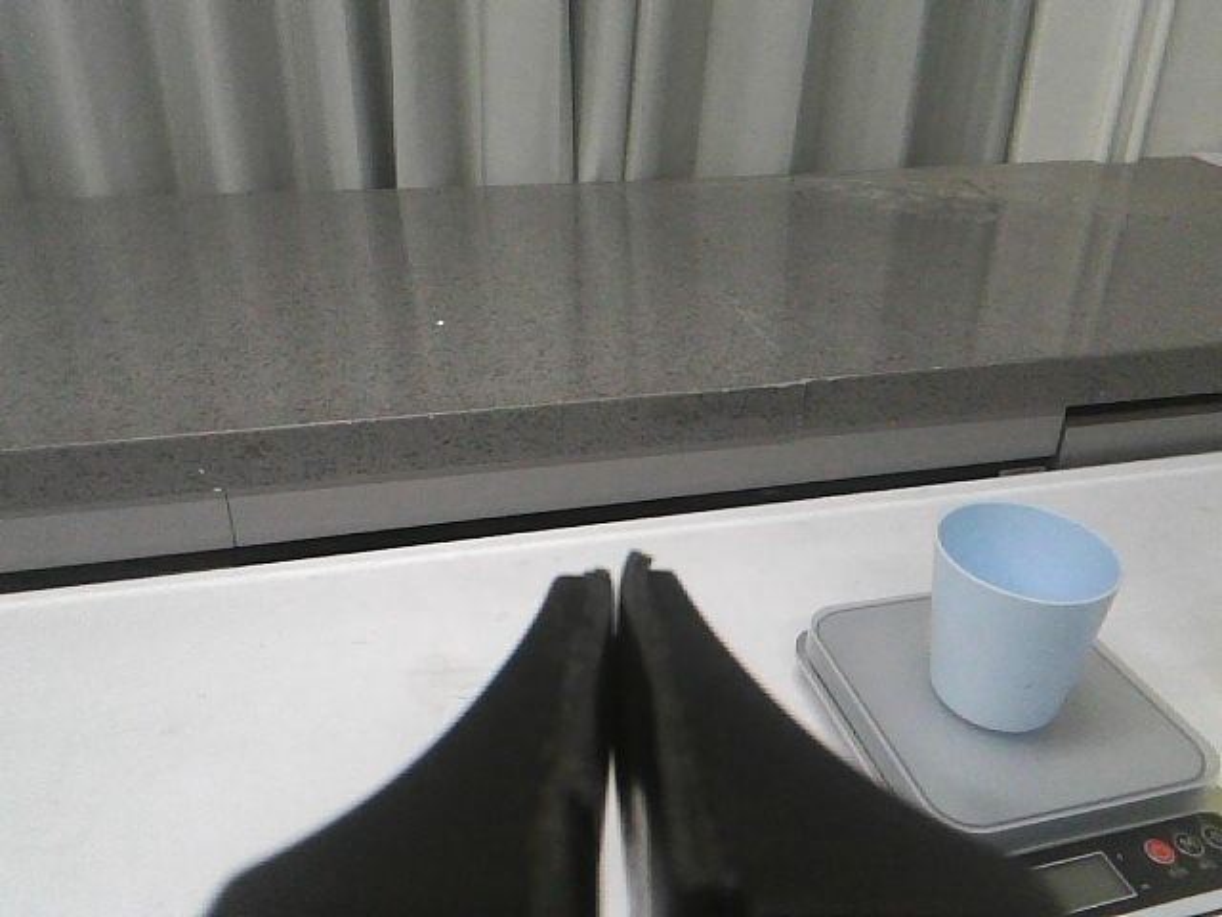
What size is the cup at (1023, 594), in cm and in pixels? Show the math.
Physical size ≈ 9.9 cm
Edges: (1008, 729), (1034, 507)
Size in pixels = √((1034 − 1008)² + (729 − 507)²) = 224 px
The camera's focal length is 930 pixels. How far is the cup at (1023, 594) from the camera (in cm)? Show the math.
Distance = focal length × physical size ÷ size in pixels = 930 × 9.9 ÷ 224 = 41.1 cm
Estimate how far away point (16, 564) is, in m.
0.579
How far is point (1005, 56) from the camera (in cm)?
122.0
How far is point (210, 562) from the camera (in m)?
0.606
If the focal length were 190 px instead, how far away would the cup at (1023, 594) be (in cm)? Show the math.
Distance = focal length × physical size ÷ size in pixels = 190 × 9.9 ÷ 224 = 8.4 cm
